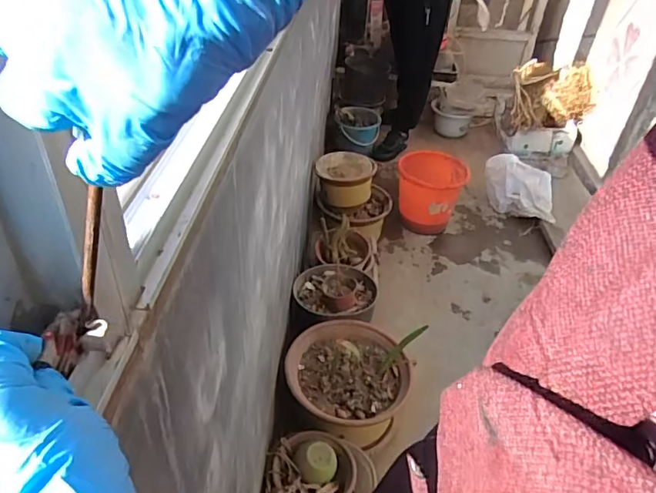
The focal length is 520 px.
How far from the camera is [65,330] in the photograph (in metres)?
0.28

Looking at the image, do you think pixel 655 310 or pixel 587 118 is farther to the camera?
pixel 587 118

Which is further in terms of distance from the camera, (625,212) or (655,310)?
(625,212)

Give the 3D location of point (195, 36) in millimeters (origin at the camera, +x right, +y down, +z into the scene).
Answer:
(-34, -54, 133)

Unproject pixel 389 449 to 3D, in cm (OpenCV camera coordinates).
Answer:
(16.2, 53.6, 136.3)

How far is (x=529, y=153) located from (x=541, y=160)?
0.08 meters

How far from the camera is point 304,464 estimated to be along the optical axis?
3.763 feet

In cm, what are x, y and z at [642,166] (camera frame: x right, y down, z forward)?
(10.7, -2.7, 17.6)

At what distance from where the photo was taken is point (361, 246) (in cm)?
165.3

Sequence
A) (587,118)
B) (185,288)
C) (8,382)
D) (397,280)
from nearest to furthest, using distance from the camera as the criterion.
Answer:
1. (8,382)
2. (185,288)
3. (397,280)
4. (587,118)

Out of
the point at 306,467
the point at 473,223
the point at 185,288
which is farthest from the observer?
the point at 473,223

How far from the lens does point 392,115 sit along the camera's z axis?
2.52 m

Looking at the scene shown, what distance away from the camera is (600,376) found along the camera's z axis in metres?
0.16

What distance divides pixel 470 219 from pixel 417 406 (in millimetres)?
899

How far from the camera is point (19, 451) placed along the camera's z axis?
0.525ft

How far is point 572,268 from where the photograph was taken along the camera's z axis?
0.19 meters

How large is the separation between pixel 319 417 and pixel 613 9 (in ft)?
6.78

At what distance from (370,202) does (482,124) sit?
1.25 m

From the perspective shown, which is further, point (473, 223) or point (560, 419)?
point (473, 223)

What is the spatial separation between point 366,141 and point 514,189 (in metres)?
0.69

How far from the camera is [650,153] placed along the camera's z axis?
17.3 cm

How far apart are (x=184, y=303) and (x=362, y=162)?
1.48m

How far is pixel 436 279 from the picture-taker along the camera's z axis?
1.83 metres
